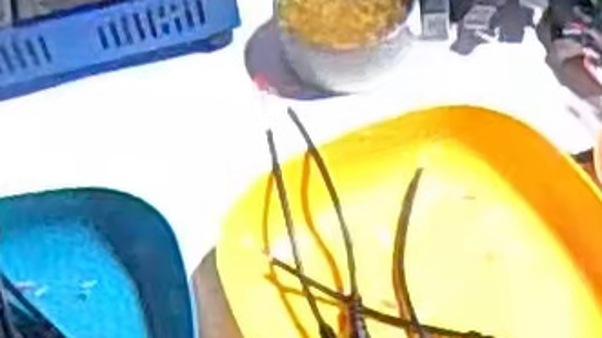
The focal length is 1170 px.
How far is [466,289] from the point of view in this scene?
0.442 m

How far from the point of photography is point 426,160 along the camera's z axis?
472mm

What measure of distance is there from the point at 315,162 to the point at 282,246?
37 millimetres

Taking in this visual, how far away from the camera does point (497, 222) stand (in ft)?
1.502

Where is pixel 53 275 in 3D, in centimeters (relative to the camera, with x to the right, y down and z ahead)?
(-9.5, 4.1, 46.4)

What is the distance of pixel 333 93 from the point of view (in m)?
0.525

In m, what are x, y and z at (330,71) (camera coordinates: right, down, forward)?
(0.013, -0.043, 0.524)

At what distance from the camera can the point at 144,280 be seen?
45.4cm

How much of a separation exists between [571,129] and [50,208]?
21.7 centimetres

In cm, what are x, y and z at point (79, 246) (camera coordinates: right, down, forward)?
(-8.6, 3.0, 46.6)

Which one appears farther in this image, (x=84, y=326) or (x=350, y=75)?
(x=350, y=75)

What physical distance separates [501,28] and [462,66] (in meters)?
0.025

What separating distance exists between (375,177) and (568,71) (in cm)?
10.9

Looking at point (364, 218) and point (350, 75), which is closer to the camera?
point (364, 218)

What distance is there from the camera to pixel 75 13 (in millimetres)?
524

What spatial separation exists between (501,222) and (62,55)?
0.691 ft

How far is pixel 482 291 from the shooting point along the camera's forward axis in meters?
0.442

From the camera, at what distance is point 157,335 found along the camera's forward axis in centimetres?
44.1

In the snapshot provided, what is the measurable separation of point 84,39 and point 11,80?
0.038 metres

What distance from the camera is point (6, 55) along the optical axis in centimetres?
52.5
